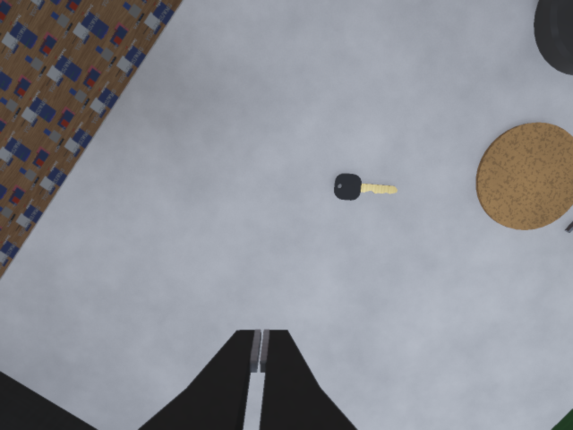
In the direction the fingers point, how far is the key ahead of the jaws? 18.9 cm
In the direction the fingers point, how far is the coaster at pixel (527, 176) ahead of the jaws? 19.2 cm
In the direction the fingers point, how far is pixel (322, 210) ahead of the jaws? 19.0 cm
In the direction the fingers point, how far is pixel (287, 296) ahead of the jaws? 18.4 cm
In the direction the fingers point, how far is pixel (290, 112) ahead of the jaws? 19.5 cm
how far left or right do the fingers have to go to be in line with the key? right: 7.0 cm
